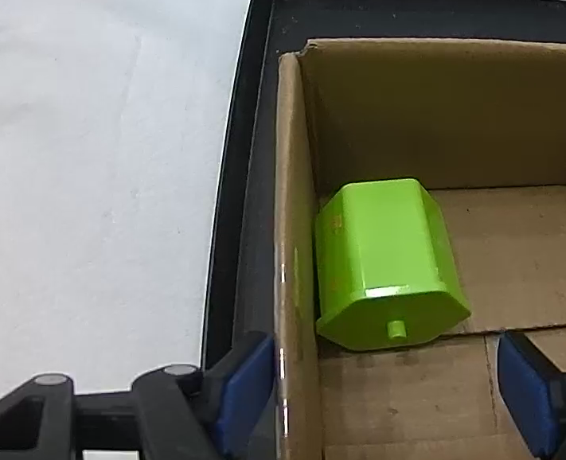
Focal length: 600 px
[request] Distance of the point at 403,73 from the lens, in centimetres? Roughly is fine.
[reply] About 20 centimetres
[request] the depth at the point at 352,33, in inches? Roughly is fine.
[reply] About 13 inches
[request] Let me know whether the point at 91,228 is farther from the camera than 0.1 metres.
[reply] Yep
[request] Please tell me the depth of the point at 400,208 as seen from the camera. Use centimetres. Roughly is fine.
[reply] About 21 centimetres
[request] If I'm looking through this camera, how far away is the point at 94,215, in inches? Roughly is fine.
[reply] About 12 inches
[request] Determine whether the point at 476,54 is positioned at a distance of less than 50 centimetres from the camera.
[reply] Yep
